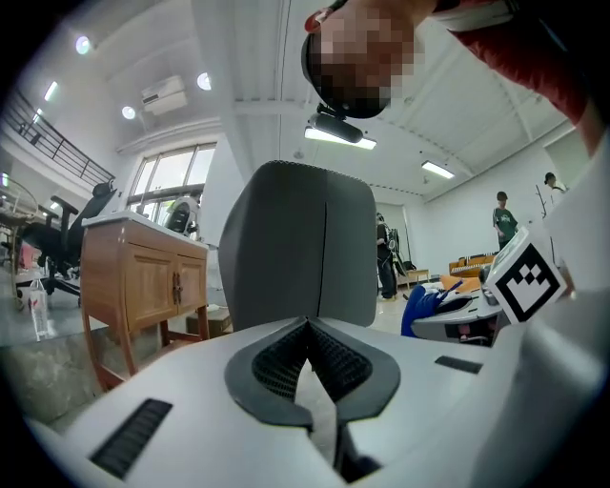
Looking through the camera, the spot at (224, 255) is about 11.6 in away.
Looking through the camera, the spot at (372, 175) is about 128.3 in away.
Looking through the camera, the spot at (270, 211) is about 10.3 in away.
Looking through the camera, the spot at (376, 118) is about 66.4 in away.
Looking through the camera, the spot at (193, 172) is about 132.8 in away.
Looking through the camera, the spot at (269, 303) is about 10.6 in away.
